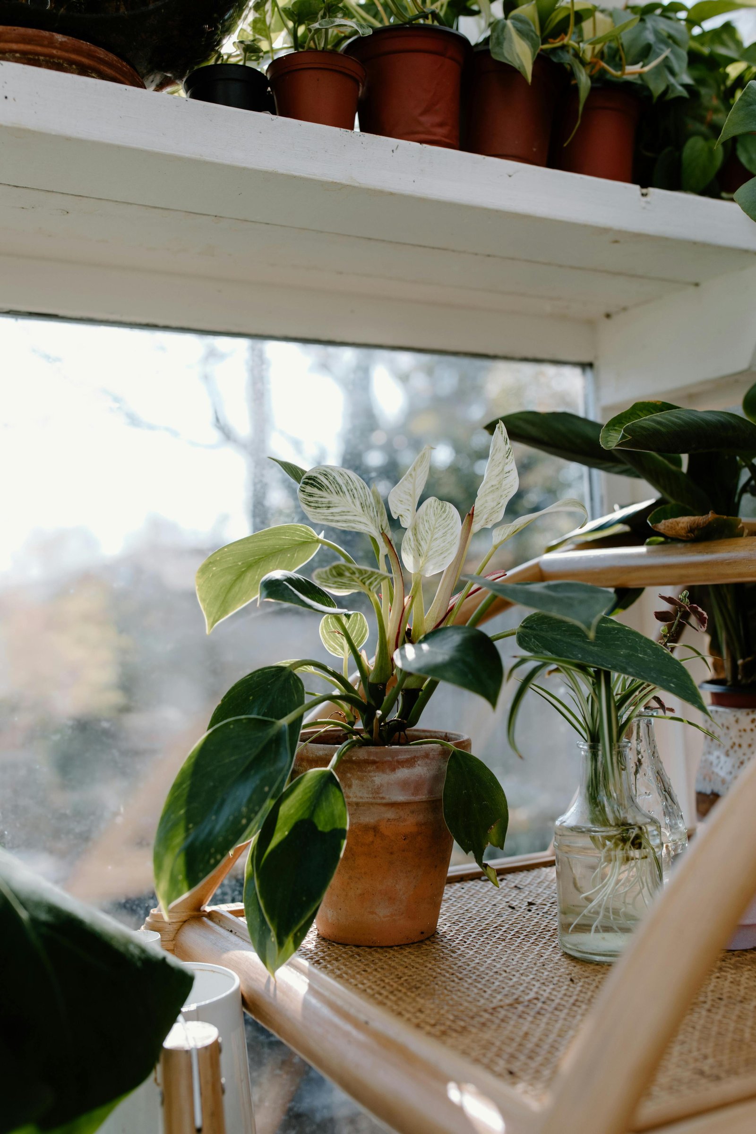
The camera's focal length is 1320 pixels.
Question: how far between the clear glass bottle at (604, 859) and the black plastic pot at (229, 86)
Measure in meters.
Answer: 0.596 meters

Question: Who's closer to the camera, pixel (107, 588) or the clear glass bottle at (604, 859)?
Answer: The clear glass bottle at (604, 859)

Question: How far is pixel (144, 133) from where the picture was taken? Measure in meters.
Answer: 0.879 meters

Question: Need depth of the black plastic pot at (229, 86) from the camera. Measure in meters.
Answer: 0.932 meters

